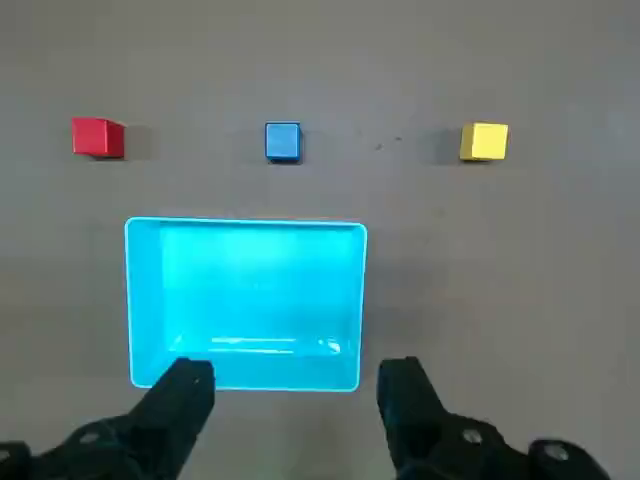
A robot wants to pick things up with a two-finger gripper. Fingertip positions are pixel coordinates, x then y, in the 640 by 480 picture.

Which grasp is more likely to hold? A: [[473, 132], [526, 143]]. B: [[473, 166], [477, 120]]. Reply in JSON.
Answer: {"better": "B", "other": "finger_hits_object"}

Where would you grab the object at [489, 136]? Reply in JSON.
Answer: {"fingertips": [[451, 140], [509, 144]]}

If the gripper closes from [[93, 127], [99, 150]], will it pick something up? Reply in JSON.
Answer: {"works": false, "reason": "too_narrow"}

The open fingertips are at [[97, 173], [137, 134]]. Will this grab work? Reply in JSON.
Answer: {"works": false, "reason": "slips"}

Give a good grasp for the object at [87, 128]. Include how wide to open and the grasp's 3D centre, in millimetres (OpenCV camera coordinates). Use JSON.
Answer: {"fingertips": [[82, 159], [119, 117]], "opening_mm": 85, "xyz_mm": [-329, -156, 568]}

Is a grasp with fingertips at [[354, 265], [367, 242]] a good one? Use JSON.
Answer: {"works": false, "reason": "finger_hits_object"}

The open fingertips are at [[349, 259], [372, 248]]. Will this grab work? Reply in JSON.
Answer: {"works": true}

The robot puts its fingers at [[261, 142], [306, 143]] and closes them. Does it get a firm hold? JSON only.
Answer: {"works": true}

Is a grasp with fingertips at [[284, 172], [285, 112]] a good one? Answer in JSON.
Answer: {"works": true}

